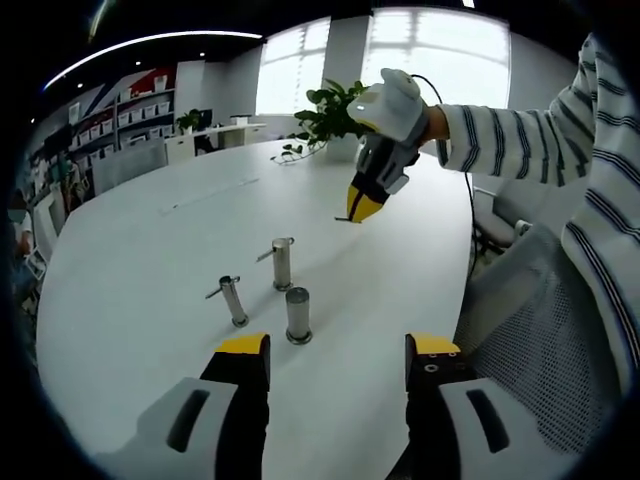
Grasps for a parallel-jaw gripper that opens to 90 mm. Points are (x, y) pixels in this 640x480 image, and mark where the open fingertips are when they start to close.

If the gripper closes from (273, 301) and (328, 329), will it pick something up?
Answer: Yes

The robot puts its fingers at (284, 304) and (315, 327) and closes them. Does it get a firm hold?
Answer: Yes

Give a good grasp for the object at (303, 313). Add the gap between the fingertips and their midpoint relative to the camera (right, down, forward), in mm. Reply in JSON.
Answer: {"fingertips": [[281, 306], [315, 328]], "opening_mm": 39, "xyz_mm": [-33, 66, 182]}

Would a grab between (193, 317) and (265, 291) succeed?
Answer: Yes

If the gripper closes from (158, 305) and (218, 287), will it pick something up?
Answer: No

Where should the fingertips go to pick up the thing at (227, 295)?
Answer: [[215, 296], [246, 312]]

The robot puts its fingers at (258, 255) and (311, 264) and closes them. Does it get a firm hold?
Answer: Yes

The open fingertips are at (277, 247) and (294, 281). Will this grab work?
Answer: Yes

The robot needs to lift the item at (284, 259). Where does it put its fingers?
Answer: [[269, 258], [295, 268]]

